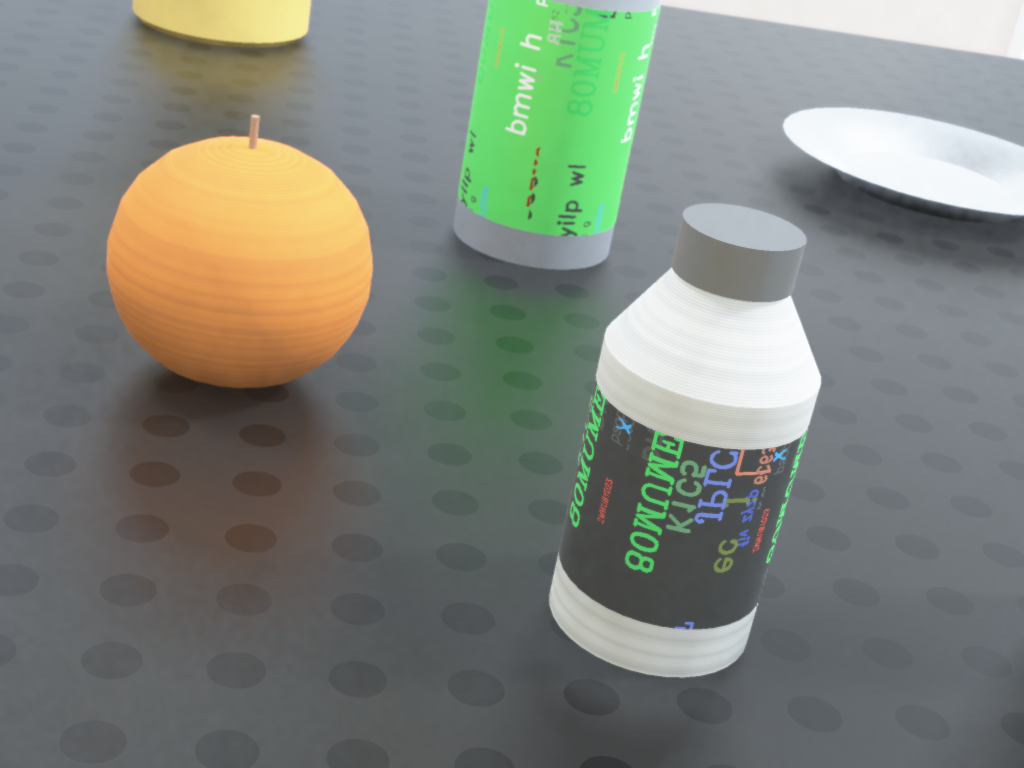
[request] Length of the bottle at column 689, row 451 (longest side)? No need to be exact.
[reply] Approx. 120 mm.
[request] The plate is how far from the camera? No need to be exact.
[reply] Approx. 858 mm.
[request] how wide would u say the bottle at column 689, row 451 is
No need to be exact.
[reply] Approx. 53 mm.
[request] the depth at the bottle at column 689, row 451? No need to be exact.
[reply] Approx. 360 mm.
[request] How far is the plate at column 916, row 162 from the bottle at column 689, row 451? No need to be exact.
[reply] Approx. 550 mm.
